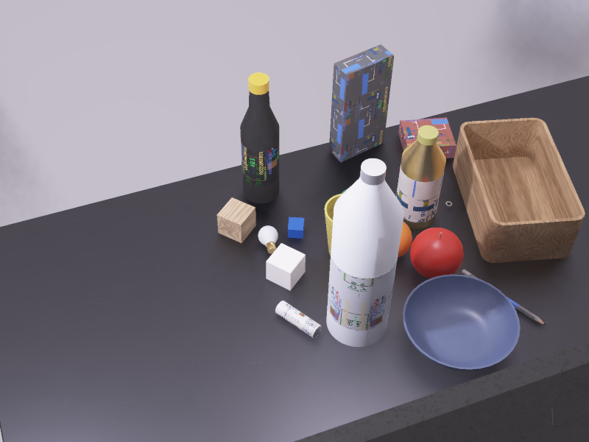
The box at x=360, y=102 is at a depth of 144 centimeters.
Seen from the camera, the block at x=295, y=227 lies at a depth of 139 centimeters.
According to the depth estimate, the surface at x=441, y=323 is 129 centimeters from the camera.
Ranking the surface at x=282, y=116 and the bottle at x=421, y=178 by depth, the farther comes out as the surface at x=282, y=116.
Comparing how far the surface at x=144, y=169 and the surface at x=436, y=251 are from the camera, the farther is the surface at x=144, y=169.
